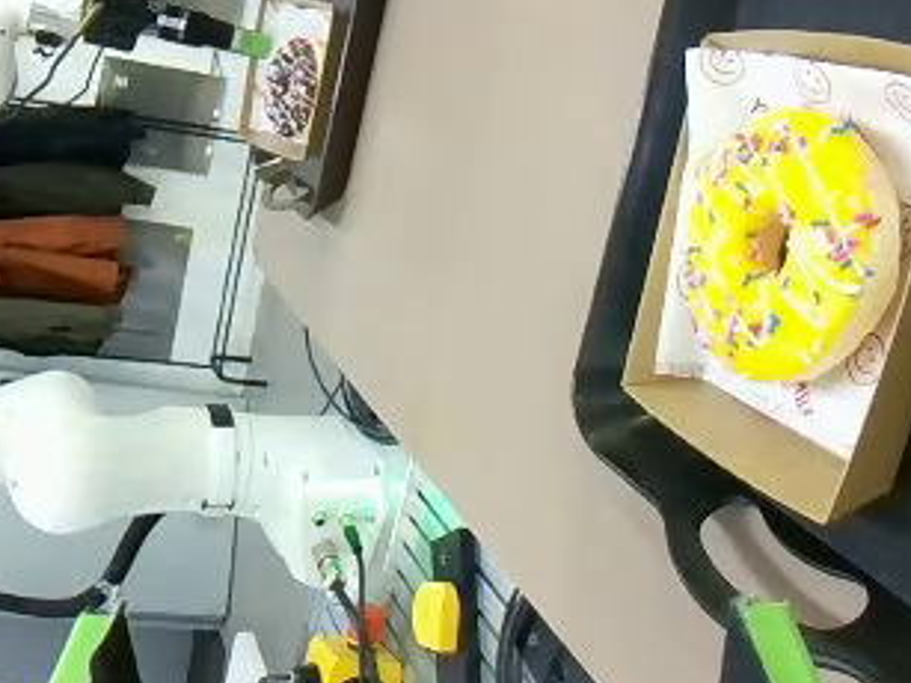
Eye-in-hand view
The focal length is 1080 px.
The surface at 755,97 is 4 cm above the tabletop.
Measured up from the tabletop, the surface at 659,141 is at 2 cm.
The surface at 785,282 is 4 cm above the tabletop.
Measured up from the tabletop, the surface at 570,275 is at 0 cm.
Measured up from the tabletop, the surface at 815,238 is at 4 cm.
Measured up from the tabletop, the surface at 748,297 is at 4 cm.
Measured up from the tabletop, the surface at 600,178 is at 0 cm.
